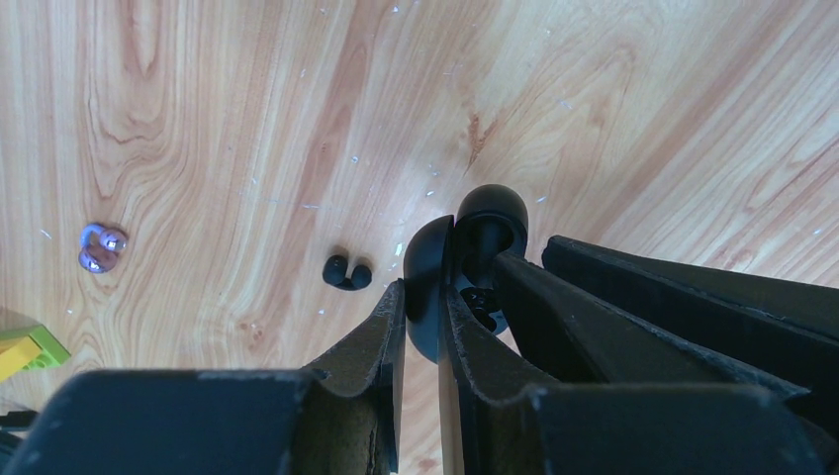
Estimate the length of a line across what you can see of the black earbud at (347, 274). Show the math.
Actual size ≈ 2.6 cm
Edge pixels: (324, 265), (368, 283)
Apparent size = √((368 - 324)² + (283 - 265)²) = 48 px
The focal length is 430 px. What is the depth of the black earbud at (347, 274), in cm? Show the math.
Depth = focal length · actual size / apparent size = 430 · 2.6 / 48 = 23.3 cm
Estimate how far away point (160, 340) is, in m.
0.30
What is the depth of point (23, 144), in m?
0.23
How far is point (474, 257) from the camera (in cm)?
14.2
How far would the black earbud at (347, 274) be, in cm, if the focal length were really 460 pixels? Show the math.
Depth = focal length · actual size / apparent size = 460 · 2.6 / 48 = 24.9 cm
